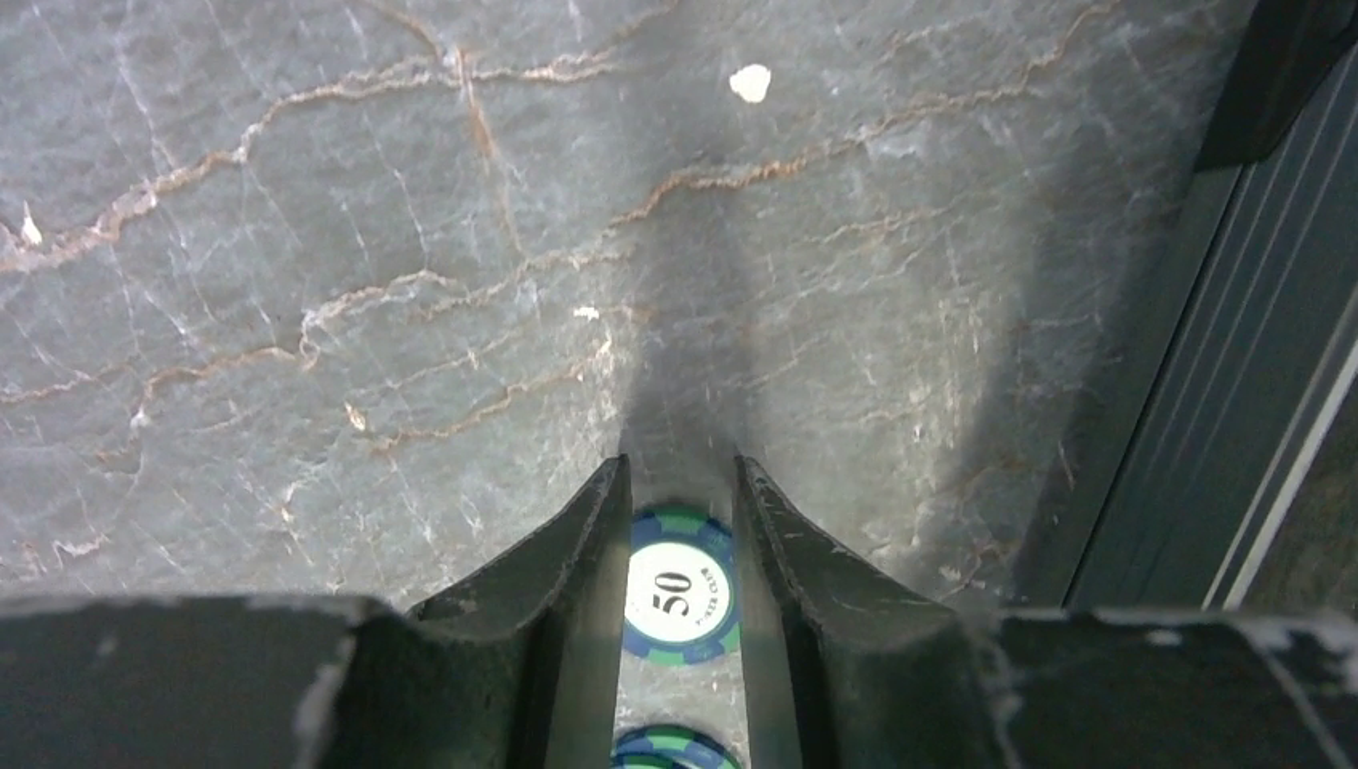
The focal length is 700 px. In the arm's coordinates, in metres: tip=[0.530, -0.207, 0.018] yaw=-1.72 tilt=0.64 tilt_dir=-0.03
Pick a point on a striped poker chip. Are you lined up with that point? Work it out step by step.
Striped poker chip: at (679, 585)
Where the gripper would land if lowered straight down: (682, 467)
Error right in the image ≈ -0.001 m
Error up in the image ≈ -0.028 m
Image right, in the arm's axes = (cos(yaw), sin(yaw)) = (cos(-1.72), sin(-1.72)) = (-0.149, -0.989)
Image up, in the arm's axes = (-sin(yaw), cos(yaw)) = (0.989, -0.149)
Move = error right × image right + error up × image up = -0.001 × (-0.149, -0.989) + (-0.028) × (0.989, -0.149) = (-0.028, 0.005) m
Target = tip + move = (0.530, -0.207) + (-0.028, 0.005) = (0.502, -0.202) m
Distance to move = √((-0.028)² + 0.005²) = 0.028 m
Lined up (within 0.02 m)? 0.028 ≥ 0.02, so no
